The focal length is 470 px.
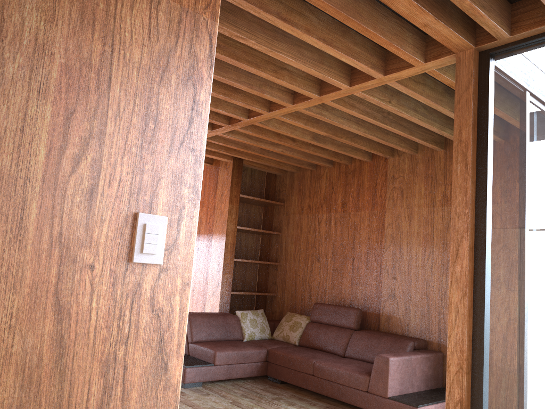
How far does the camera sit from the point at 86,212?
1.11 metres

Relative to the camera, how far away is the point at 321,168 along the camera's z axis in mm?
5597

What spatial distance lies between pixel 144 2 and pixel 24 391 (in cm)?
97

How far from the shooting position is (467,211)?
238 centimetres

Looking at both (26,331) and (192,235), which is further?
(192,235)

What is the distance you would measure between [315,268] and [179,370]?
4.24m

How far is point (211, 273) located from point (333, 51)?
348 cm

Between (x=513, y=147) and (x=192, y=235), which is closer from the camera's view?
(x=192, y=235)

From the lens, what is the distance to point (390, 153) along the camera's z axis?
4790mm

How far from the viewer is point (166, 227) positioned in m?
1.23

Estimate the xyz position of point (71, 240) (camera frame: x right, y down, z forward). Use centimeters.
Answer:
(-48, 8, 108)

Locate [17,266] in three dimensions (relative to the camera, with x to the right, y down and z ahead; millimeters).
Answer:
(-561, 126, 1009)

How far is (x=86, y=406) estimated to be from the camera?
109cm

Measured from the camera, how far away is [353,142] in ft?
14.5

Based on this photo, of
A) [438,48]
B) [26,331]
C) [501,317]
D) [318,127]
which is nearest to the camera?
[26,331]

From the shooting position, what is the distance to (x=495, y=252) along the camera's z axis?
91.4 inches

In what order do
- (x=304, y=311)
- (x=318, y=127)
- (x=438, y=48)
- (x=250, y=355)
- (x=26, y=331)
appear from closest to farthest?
(x=26, y=331) < (x=438, y=48) < (x=318, y=127) < (x=250, y=355) < (x=304, y=311)

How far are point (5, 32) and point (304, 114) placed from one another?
123 inches

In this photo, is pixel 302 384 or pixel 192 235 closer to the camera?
pixel 192 235

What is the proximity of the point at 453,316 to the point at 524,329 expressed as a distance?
0.32 m

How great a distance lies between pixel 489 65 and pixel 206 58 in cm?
174

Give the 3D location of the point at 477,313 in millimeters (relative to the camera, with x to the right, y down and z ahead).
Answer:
(968, 520, 2314)

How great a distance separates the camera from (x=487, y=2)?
2188 mm
